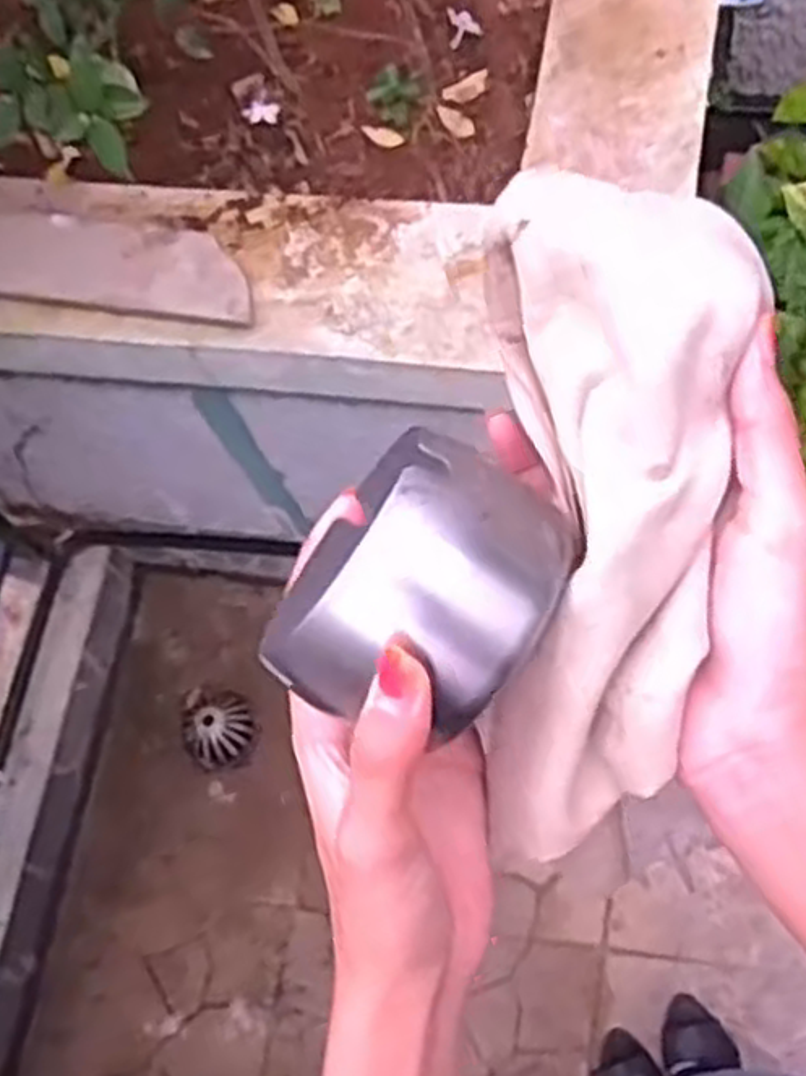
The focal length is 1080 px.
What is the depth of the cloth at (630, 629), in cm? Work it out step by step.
Edges: (540, 167), (535, 880)
True span ≈ 19.6 cm
Span in pixels = √((540 - 535)² + (880 - 167)²) = 713 px
Depth = focal length × true span / span in pixels = 1080 × 19.6 / 713 = 29.7 cm
